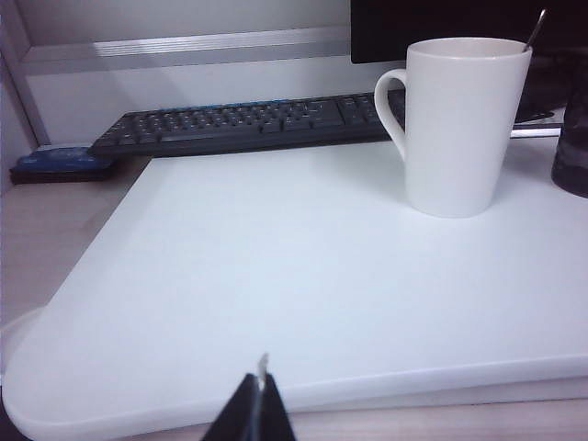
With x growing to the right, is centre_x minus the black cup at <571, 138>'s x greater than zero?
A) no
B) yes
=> A
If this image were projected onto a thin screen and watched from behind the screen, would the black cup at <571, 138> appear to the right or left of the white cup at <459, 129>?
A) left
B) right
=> A
